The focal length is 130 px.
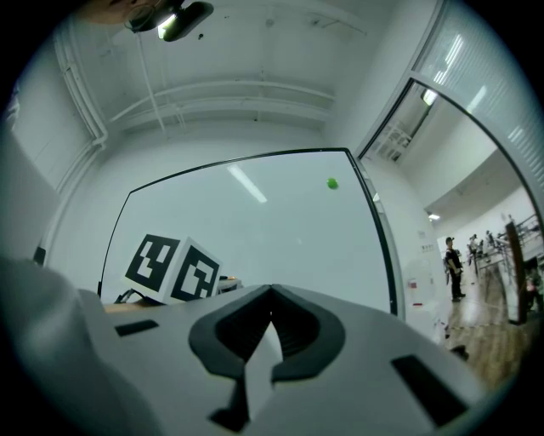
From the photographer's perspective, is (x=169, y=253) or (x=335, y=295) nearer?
(x=169, y=253)

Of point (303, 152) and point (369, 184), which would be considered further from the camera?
point (369, 184)

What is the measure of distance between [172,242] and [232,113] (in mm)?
2498

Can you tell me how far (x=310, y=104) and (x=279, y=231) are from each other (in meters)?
2.37

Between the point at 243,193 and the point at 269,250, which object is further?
the point at 243,193

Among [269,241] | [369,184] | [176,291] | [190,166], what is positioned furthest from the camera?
[190,166]

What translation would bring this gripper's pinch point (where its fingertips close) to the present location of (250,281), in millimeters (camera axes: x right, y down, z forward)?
(-44, 83, 153)

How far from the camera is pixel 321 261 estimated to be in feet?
0.85

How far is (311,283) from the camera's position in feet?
0.79

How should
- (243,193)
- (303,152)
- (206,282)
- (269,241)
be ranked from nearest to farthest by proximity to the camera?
(206,282) < (269,241) < (243,193) < (303,152)

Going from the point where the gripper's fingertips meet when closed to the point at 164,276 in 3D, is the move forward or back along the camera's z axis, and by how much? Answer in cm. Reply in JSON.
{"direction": "back", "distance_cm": 2.5}

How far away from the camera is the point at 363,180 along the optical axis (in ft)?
1.10

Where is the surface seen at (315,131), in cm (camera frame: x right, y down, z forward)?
(76.3, -158.4, 203.1)

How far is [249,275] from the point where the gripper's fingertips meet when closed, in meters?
0.18

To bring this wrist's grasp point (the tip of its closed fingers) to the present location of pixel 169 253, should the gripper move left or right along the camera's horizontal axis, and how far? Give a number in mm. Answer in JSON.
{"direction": "left", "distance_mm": 87}

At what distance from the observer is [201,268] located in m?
0.12

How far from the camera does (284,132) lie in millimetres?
1849

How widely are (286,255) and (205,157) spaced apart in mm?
1606

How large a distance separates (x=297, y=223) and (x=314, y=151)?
0.29m

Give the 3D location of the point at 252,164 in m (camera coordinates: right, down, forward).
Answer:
(-0.073, -0.185, 0.423)

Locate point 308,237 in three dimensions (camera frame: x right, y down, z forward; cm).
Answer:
(8.0, 4.3, 28.6)

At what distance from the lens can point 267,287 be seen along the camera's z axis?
0.324 ft

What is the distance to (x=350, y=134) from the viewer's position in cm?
128.2

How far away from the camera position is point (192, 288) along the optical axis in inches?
3.99

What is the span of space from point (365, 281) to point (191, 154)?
1.92m

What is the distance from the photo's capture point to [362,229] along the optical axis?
27.2 centimetres

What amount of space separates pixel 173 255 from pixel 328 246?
0.27m
